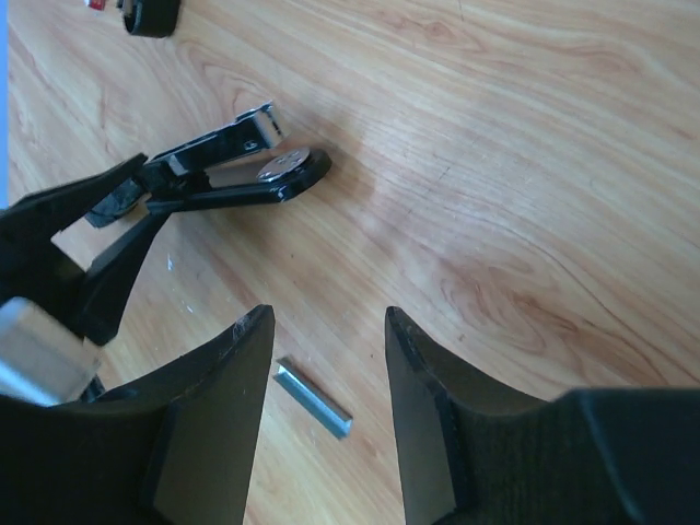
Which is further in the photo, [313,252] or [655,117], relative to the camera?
[313,252]

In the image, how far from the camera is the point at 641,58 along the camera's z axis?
0.12 metres

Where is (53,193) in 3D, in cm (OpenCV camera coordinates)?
(-15.8, -3.6, 22.6)

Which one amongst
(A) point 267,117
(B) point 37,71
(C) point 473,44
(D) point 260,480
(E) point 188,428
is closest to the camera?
(E) point 188,428

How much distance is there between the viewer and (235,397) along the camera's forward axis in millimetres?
99

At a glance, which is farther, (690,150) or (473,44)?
(473,44)

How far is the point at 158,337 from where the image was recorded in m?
0.36

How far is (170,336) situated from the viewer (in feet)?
1.14

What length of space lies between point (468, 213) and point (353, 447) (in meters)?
0.14

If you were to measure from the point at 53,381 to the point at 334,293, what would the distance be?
0.12 m

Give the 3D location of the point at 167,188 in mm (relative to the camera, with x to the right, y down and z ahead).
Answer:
(-110, -44, 261)

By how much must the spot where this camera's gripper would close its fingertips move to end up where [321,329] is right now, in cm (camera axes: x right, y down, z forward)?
(-0.7, 1.8, 8.0)

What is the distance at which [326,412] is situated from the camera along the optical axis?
0.756ft

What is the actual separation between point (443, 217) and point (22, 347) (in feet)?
0.54

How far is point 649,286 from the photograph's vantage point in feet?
0.43

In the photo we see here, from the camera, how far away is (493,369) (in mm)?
167

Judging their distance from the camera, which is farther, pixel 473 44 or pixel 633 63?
pixel 473 44

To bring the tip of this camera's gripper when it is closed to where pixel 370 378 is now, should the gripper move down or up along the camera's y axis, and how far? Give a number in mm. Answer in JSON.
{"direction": "down", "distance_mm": 39}

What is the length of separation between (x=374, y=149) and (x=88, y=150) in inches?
14.19

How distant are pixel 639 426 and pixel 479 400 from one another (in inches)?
1.55

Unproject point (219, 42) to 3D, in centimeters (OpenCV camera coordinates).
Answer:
(-7.8, -13.3, 25.8)

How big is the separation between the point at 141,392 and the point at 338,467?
0.18m

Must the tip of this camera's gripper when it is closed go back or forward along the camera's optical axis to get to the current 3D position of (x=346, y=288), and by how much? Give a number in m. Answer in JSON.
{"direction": "forward", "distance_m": 0.064}

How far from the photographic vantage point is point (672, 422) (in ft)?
0.10

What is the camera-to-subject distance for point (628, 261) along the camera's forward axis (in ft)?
0.43

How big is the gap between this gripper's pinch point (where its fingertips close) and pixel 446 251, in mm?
58

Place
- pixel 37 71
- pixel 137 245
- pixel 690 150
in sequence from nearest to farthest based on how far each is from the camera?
pixel 690 150, pixel 137 245, pixel 37 71
